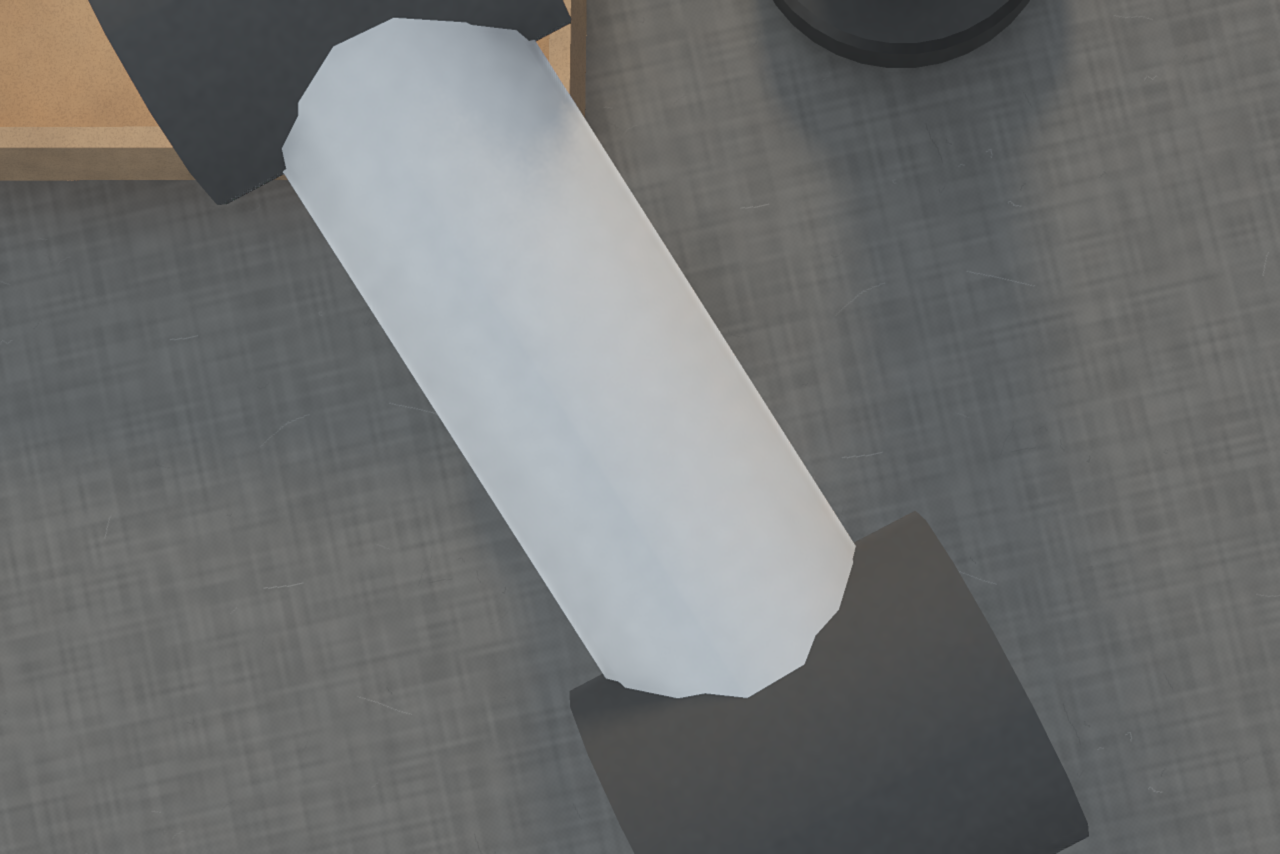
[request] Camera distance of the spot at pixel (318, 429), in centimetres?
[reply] Depth: 120.8 cm.
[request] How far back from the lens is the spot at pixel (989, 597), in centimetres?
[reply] 118.0 cm.
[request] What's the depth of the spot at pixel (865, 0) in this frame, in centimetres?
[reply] Approximately 117.4 cm.
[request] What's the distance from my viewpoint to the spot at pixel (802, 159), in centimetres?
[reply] It's 120.5 cm away.
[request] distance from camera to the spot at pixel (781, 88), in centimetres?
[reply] About 120.8 cm from the camera.
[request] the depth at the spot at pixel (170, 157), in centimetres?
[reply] Maybe 117.0 cm.
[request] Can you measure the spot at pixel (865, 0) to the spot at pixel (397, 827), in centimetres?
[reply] roughly 42.1 cm
